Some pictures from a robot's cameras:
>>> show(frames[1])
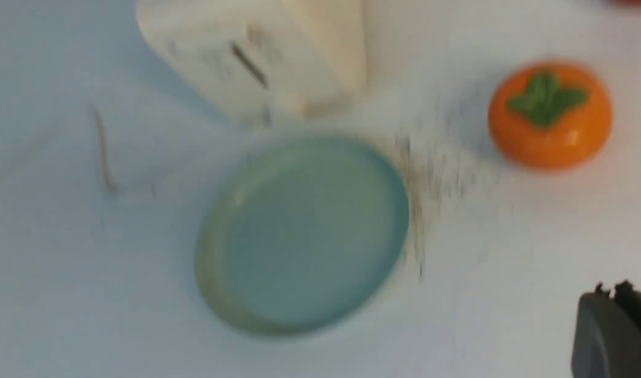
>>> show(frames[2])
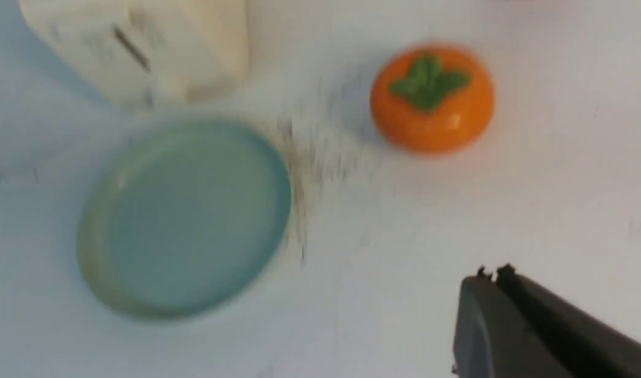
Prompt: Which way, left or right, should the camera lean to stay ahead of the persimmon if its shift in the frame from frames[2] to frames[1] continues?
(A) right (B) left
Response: A

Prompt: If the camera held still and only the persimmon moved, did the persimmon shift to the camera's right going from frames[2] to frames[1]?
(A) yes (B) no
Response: A

